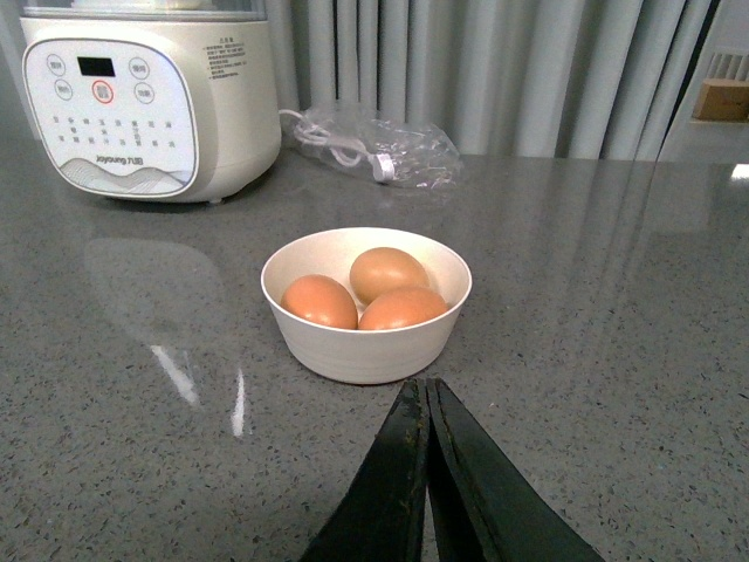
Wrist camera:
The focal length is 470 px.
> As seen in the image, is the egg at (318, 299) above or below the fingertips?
Above.
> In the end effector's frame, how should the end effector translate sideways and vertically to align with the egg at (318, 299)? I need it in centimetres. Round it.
4 cm to the left, 6 cm down.
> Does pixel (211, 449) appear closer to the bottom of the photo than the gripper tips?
Yes.
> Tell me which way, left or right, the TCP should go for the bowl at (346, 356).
Left.
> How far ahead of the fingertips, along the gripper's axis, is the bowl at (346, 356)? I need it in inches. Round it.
4 in.
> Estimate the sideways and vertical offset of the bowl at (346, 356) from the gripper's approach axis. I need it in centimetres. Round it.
2 cm to the left, 8 cm down.
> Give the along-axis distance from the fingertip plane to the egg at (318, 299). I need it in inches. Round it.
6 in.
